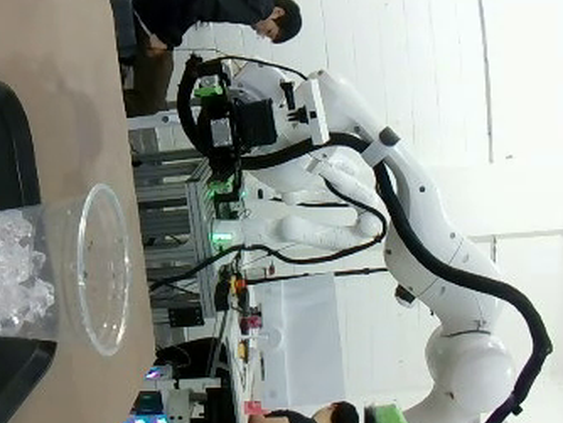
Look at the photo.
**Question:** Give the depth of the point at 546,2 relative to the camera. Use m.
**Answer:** 3.85 m.

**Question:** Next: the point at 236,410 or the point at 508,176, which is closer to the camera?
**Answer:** The point at 236,410.

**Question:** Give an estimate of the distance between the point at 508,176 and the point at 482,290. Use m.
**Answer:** 3.72 m.

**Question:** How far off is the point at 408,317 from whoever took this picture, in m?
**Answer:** 4.27 m.

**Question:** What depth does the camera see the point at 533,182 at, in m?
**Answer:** 4.14 m.

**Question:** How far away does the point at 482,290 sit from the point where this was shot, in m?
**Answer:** 0.69 m.

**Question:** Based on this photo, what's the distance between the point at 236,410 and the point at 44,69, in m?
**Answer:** 2.26 m.

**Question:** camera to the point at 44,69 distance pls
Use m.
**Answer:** 0.60 m.

